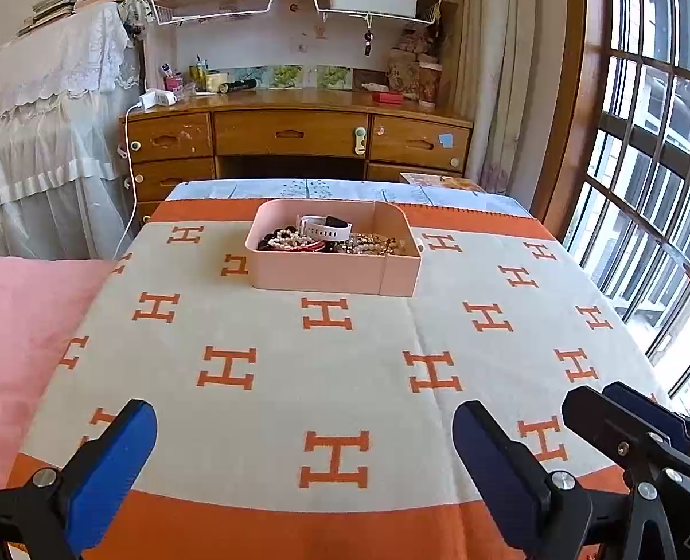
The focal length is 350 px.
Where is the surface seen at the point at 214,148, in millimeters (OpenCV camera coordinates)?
(-414, -439, 1042)

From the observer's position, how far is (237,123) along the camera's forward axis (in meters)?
0.999

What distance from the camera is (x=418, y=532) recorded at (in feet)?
0.590

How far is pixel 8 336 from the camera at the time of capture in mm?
399

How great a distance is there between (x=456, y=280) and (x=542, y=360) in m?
0.139

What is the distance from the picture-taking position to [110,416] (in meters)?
0.218

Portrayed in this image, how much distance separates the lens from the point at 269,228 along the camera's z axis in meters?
0.435

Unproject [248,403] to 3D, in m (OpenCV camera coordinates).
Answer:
(-0.073, 0.094, 0.249)

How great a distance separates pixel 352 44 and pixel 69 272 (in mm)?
1396

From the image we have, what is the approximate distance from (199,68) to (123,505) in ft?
5.171

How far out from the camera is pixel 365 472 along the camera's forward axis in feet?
0.702

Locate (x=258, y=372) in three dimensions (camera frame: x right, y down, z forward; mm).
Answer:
(-70, 76, 274)

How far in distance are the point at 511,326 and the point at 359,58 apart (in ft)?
4.678

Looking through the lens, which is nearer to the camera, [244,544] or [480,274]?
[244,544]

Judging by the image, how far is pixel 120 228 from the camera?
1.151 meters

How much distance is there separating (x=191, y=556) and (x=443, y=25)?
5.390 ft

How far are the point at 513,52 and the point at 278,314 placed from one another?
1.086m

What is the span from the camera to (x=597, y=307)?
1.287 ft

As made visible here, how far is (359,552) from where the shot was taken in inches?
6.61

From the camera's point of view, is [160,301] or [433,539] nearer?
[433,539]

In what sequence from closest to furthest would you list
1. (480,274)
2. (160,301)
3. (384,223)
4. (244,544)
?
1. (244,544)
2. (160,301)
3. (480,274)
4. (384,223)

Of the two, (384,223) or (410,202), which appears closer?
(384,223)

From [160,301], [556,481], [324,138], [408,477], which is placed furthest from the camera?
[324,138]
